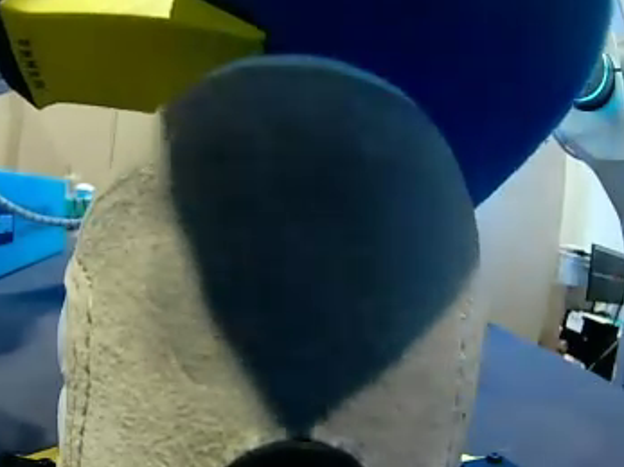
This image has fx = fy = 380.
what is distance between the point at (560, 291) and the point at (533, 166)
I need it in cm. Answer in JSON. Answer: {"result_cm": 94.5}
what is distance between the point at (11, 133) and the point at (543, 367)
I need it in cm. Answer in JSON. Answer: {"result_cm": 300.6}
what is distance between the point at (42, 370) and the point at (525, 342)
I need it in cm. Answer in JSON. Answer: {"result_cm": 47.2}
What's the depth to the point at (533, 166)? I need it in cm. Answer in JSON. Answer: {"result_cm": 237.9}
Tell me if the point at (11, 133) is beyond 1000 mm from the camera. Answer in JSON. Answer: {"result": true}
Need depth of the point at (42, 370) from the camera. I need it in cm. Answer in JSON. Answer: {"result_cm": 17.4}
